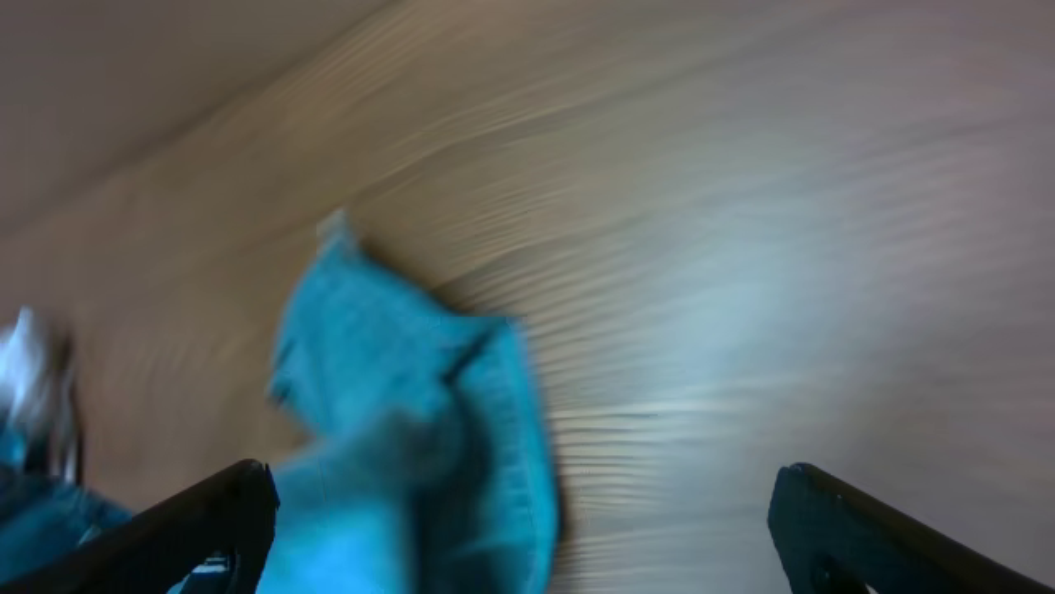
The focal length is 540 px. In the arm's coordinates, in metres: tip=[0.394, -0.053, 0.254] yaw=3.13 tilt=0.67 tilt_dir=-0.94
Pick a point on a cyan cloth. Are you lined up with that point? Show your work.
Cyan cloth: pixel (375, 339)
Going straight down, the gripper lands at: (705, 387)
Offset right in the image ≈ -0.233 m
Offset up in the image ≈ 0.028 m
Image right, in the arm's axes = (cos(yaw), sin(yaw)) = (cos(3.13), sin(3.13)) = (-1.000, 0.012)
Image up, in the arm's axes = (-sin(yaw), cos(yaw)) = (-0.012, -1.000)
Move = offset right × image right + offset up × image up = -0.233 × (-1.000, 0.012) + 0.028 × (-0.012, -1.000) = (0.233, -0.031) m
New position = tip + move = (0.394, -0.053) + (0.233, -0.031) = (0.627, -0.084) m
Distance to move = √(0.233² + (-0.031)²) = 0.235 m
Lined up (within 0.02 m)? 0.235 ≥ 0.02, so no
